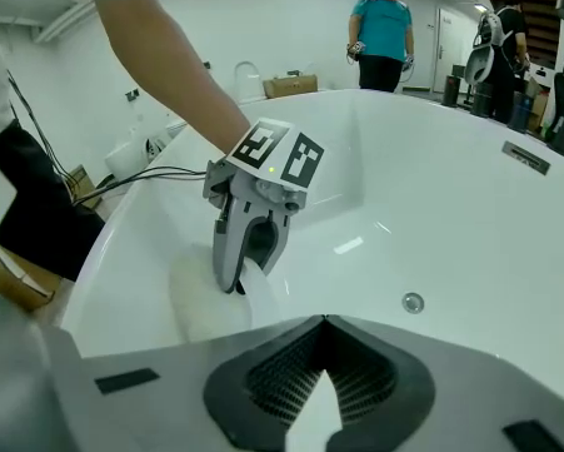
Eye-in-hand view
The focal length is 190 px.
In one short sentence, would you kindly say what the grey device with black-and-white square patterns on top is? It is a hand-held gripper with marker tags on it.
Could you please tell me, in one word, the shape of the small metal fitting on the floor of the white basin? Round
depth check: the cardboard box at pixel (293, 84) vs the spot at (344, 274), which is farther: I think the cardboard box at pixel (293, 84).
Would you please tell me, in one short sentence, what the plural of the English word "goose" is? The plural of "goose" is "geese".
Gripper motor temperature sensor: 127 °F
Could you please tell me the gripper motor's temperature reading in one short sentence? The gripper motor temperature reads 127 °F.
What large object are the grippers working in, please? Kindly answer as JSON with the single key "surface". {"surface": "white bathtub"}
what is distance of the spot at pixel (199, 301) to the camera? It's roughly 18.8cm from the lens.
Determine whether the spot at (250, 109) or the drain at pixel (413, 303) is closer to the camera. The drain at pixel (413, 303) is closer.
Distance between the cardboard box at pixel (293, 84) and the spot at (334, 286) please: That's roughly 232.2cm.
